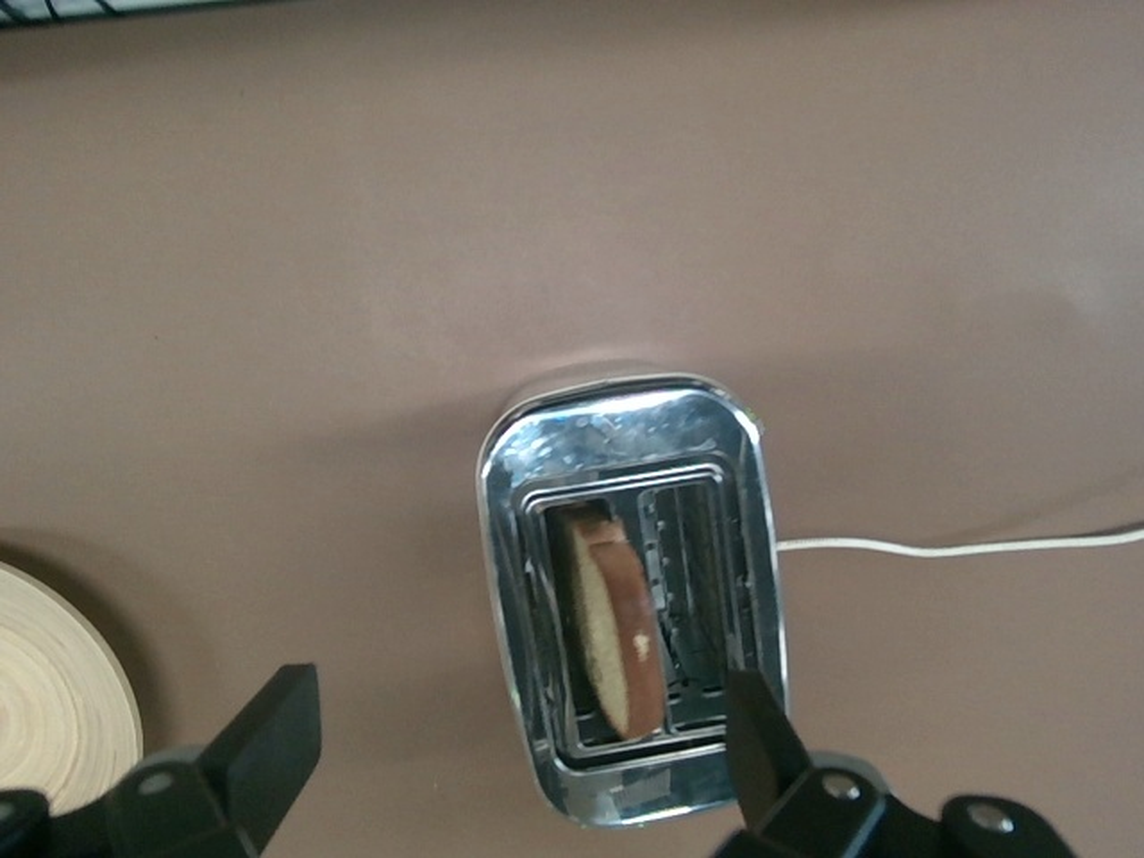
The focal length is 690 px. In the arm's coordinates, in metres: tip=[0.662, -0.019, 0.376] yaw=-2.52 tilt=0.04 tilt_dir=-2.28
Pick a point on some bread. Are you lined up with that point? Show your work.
Bread: at (608, 626)
Going straight down, the gripper lands at: (537, 505)
Error right in the picture ≈ 0.033 m
Error up in the picture ≈ -0.050 m
Picture right, in the arm's axes = (cos(yaw), sin(yaw)) = (cos(-2.52), sin(-2.52)) = (-0.813, -0.582)
Picture up, in the arm's axes = (-sin(yaw), cos(yaw)) = (0.582, -0.813)
Move = error right × picture right + error up × picture up = 0.033 × (-0.813, -0.582) + (-0.050) × (0.582, -0.813) = (-0.056, 0.021) m
New position = tip + move = (0.662, -0.019) + (-0.056, 0.021) = (0.606, 0.002) m
Distance to move = √((-0.056)² + 0.021²) = 0.060 m
Lined up (within 0.02 m)? 0.060 ≥ 0.02, so no
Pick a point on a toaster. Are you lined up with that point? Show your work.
Toaster: at (626, 456)
Going straight down, the gripper lands at: (537, 505)
Error right in the picture ≈ 0.047 m
Error up in the picture ≈ 0.026 m
Picture right, in the arm's axes = (cos(yaw), sin(yaw)) = (cos(-2.52), sin(-2.52)) = (-0.813, -0.582)
Picture up, in the arm's axes = (-sin(yaw), cos(yaw)) = (0.582, -0.813)
Move = error right × picture right + error up × picture up = 0.047 × (-0.813, -0.582) + 0.026 × (0.582, -0.813) = (-0.023, -0.048) m
New position = tip + move = (0.662, -0.019) + (-0.023, -0.048) = (0.639, -0.067) m
Distance to move = √((-0.023)² + (-0.048)²) = 0.053 m
Lined up (within 0.02 m)? 0.053 ≥ 0.02, so no
